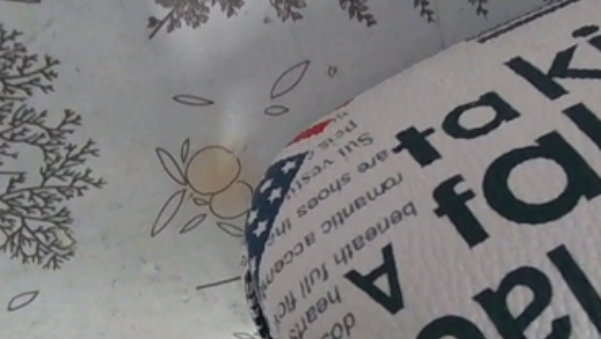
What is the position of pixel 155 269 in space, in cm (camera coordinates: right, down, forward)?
(-2.7, 1.9, 13.6)

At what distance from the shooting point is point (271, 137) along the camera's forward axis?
0.441ft

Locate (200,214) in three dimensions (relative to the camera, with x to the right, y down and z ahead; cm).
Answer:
(-1.9, 0.9, 13.5)

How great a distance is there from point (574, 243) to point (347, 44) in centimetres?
6.5

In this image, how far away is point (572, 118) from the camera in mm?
94

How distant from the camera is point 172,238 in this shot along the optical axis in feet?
0.44

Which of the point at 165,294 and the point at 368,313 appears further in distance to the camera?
the point at 165,294

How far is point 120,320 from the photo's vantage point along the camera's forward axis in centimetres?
13.7

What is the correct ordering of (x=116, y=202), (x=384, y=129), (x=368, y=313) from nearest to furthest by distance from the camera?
1. (x=368, y=313)
2. (x=384, y=129)
3. (x=116, y=202)

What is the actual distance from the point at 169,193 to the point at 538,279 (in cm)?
7.3

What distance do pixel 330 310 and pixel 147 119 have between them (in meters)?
0.05

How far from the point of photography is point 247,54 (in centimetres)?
12.6

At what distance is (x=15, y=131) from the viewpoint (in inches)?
4.61

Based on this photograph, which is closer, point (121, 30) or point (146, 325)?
point (121, 30)

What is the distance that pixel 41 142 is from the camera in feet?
0.39

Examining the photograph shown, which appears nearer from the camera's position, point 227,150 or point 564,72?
point 564,72

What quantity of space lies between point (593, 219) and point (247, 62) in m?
0.07

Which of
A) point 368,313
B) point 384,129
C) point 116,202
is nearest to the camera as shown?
point 368,313

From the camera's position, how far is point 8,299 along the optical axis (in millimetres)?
127

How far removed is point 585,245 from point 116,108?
0.08 metres

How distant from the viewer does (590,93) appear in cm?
9.6

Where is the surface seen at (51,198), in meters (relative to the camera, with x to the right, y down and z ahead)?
(-0.042, 0.005, 0.123)

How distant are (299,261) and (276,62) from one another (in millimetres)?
45
